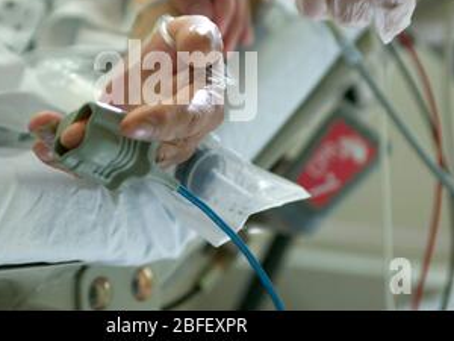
depth from camera for the oximeter cable
Somewhere near 89.0 centimetres.
Along the viewing direction, how far away is the red wire?
128.3 centimetres.
